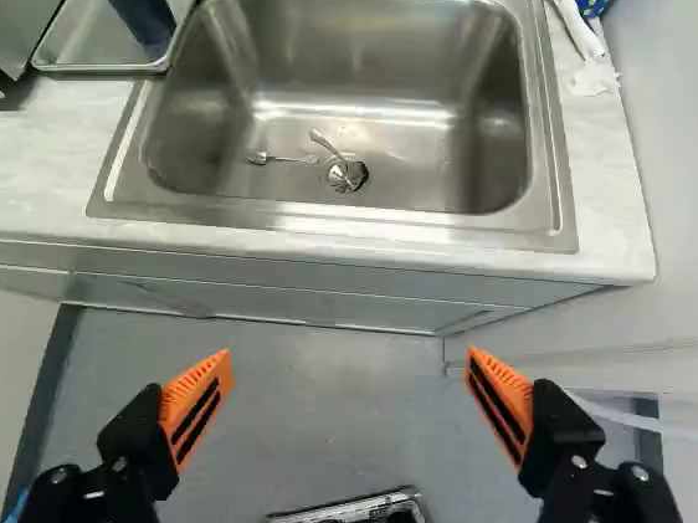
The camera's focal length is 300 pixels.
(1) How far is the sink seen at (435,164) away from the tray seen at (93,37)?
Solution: 61.5 cm
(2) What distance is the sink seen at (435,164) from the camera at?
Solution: 61.7 cm
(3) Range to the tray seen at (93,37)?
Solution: 48.1 cm
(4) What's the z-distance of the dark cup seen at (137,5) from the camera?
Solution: 41.0 cm
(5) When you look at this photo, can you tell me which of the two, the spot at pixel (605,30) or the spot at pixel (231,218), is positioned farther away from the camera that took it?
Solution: The spot at pixel (605,30)
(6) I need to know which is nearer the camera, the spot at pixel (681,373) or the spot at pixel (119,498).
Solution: The spot at pixel (119,498)
